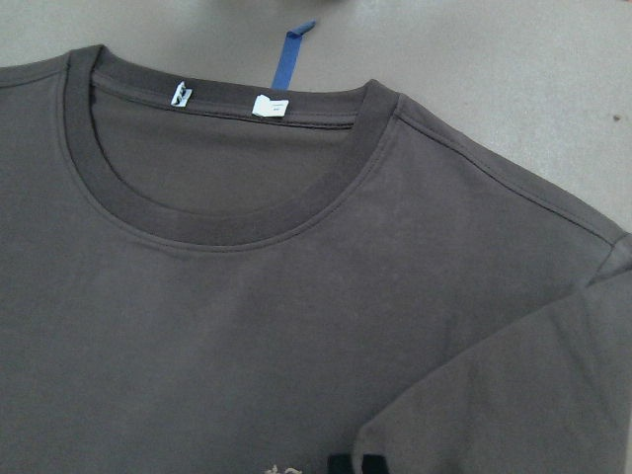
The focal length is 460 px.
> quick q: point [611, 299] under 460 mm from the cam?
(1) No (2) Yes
(2) Yes
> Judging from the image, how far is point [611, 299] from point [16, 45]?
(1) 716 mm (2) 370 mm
(2) 370 mm
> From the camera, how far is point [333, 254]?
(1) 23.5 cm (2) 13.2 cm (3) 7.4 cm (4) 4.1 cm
(1) 23.5 cm
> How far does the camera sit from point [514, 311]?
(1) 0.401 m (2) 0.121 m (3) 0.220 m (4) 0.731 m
(3) 0.220 m
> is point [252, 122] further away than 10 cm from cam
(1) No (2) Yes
(2) Yes
